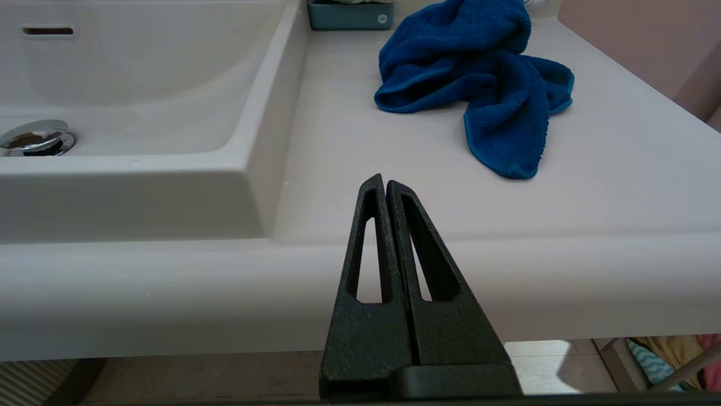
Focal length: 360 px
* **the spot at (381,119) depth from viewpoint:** 0.34 meters
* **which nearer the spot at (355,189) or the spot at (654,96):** the spot at (355,189)
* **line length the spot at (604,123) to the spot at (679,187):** 0.09 meters
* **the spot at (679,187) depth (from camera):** 0.26 meters
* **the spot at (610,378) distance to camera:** 0.92 meters
